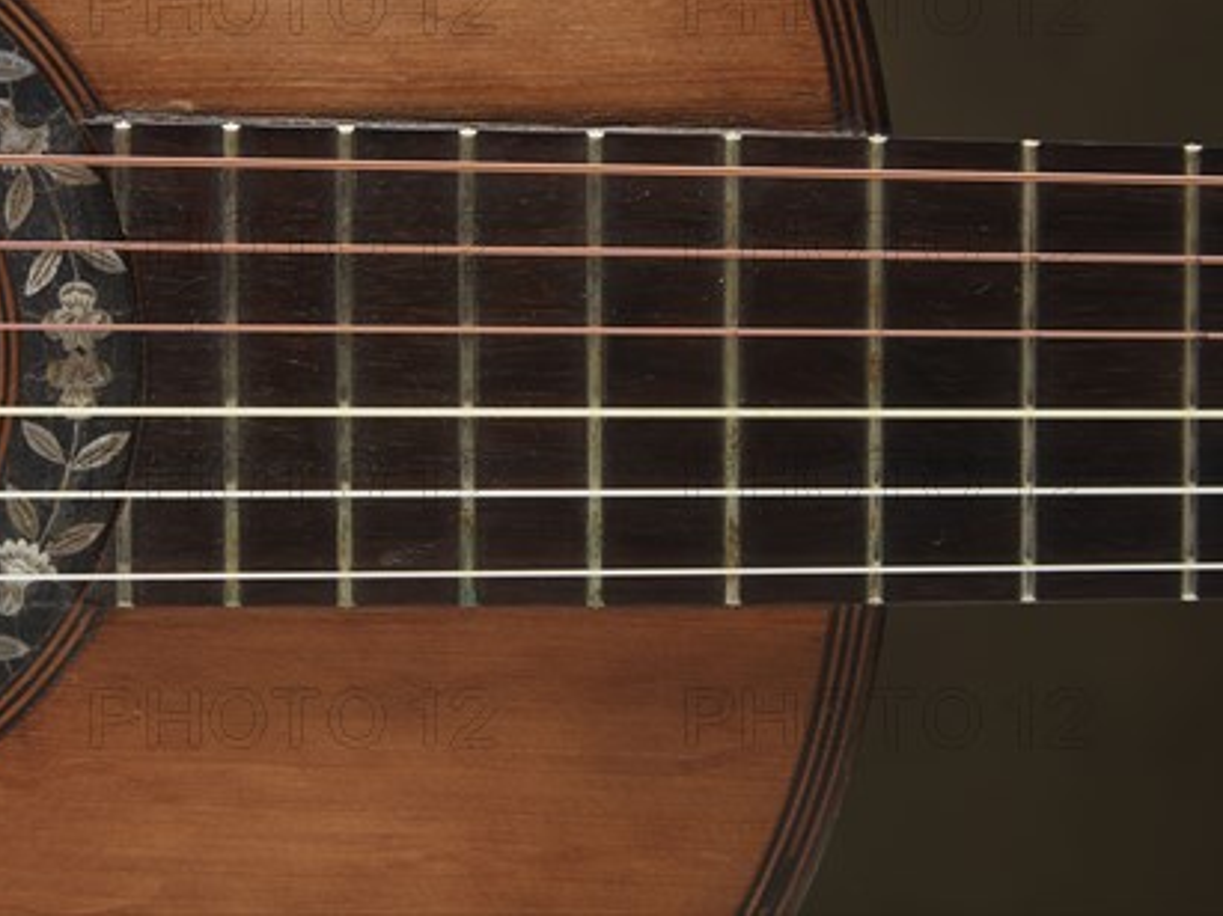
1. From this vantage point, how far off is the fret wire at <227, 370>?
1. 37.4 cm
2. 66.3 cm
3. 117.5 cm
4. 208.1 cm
1. 37.4 cm
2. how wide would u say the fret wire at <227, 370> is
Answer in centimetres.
0.2 cm
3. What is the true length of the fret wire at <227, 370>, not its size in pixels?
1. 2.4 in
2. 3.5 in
1. 2.4 in
